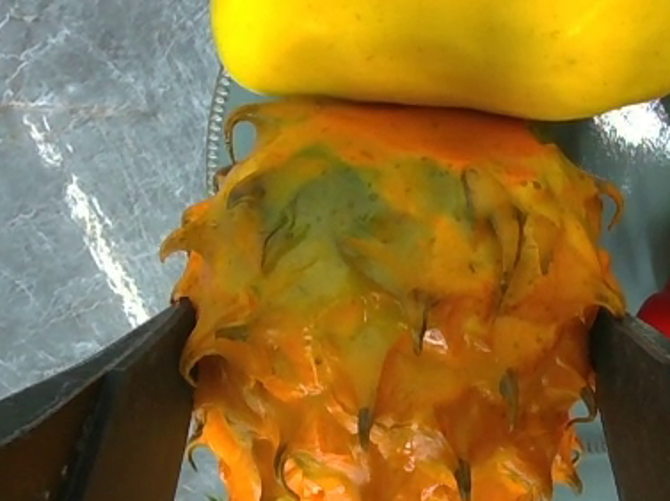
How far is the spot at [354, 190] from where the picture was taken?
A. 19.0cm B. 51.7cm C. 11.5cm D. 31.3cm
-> C
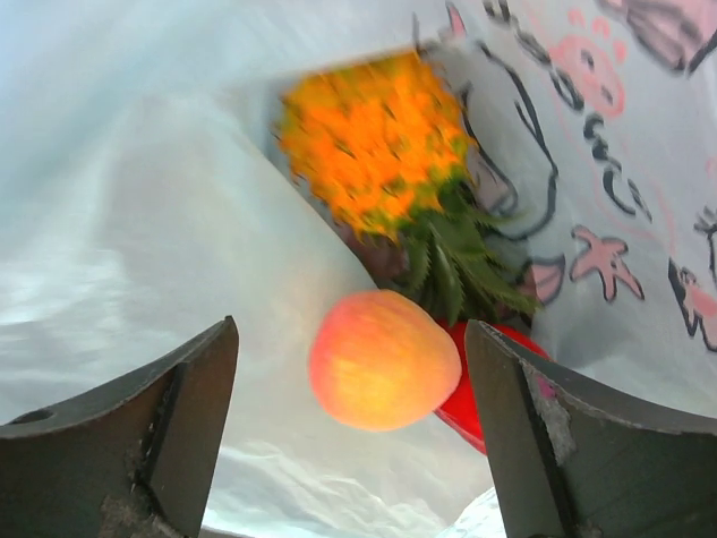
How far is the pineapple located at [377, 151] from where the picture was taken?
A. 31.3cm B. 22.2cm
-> B
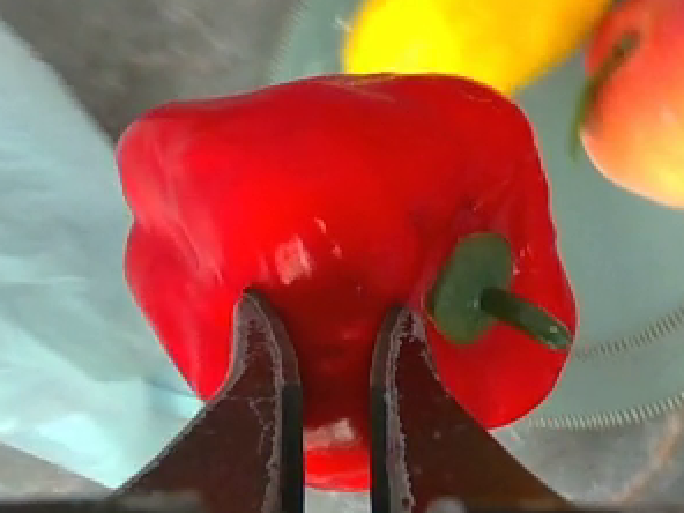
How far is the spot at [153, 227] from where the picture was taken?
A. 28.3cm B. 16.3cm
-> B
